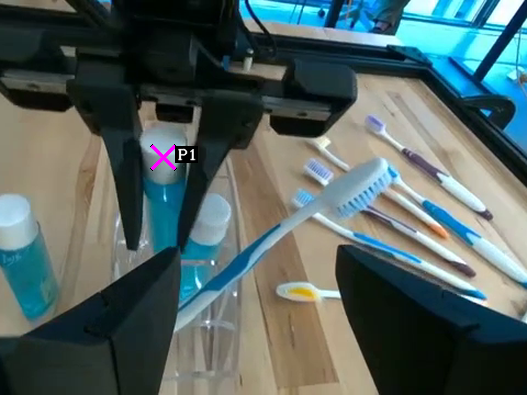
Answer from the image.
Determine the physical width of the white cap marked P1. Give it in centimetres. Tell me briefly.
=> Something like 2.0 centimetres.
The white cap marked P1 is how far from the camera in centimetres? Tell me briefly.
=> 16.4 centimetres.
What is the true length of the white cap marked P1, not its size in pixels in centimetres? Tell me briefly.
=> close to 2.8 centimetres
